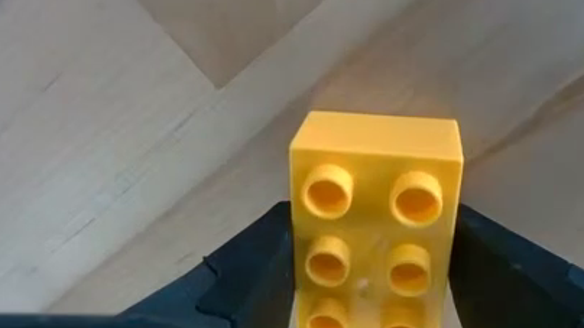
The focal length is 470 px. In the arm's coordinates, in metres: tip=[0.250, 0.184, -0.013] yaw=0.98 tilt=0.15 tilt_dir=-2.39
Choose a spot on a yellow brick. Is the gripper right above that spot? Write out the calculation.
Yellow brick: at (376, 263)
Where the gripper would land: (369, 230)
Offset right in the image ≈ 0.003 m
Offset up in the image ≈ 0.003 m
Image right, in the arm's axes = (cos(yaw), sin(yaw)) = (cos(0.98), sin(0.98)) = (0.557, 0.830)
Image up, in the arm's axes = (-sin(yaw), cos(yaw)) = (-0.830, 0.557)
Move = offset right × image right + offset up × image up = 0.003 × (0.557, 0.830) + 0.003 × (-0.830, 0.557) = (-0.001, 0.004) m
Target = tip + move = (0.250, 0.184) + (-0.001, 0.004) = (0.249, 0.188) m
Length of the move = √((-0.001)² + 0.004²) = 0.004 m
Lined up (within 0.02 m)? 0.004 < 0.02, so yes
